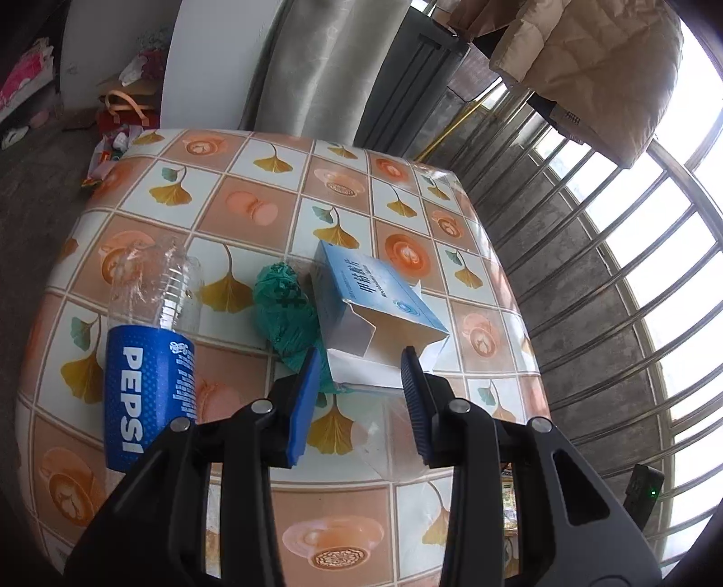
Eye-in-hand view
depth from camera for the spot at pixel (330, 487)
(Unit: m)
0.162 meters.
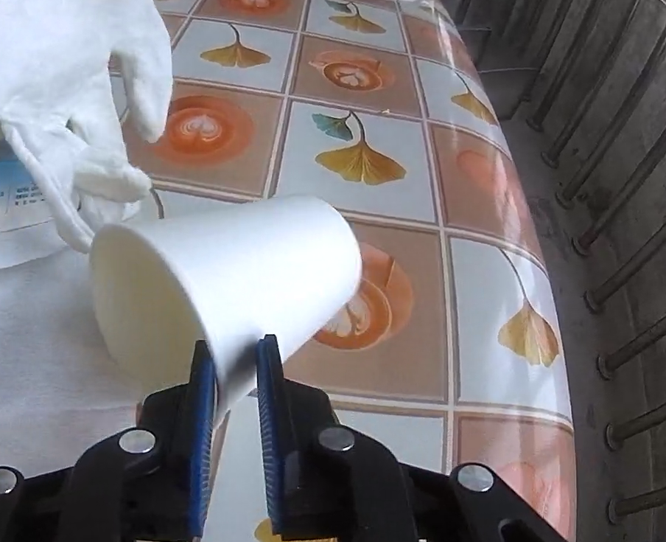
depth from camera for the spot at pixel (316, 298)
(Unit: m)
0.149 meters.
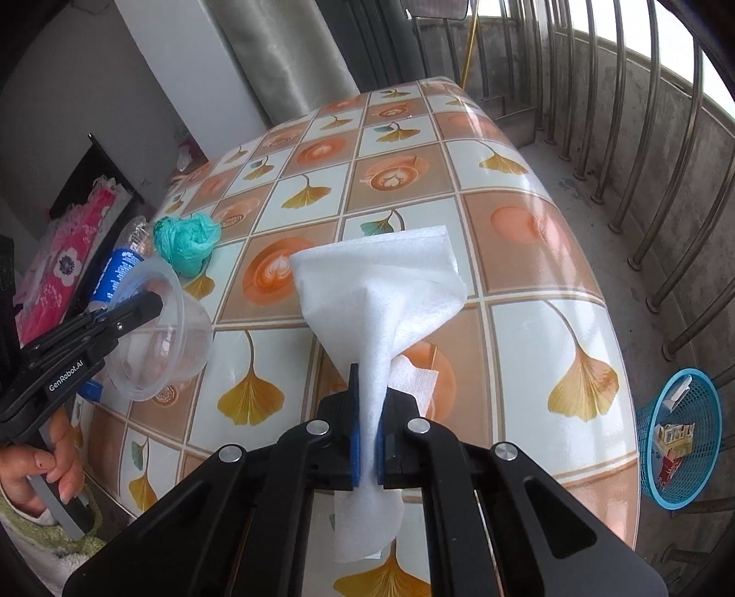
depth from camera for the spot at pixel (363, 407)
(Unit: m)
0.091 meters.
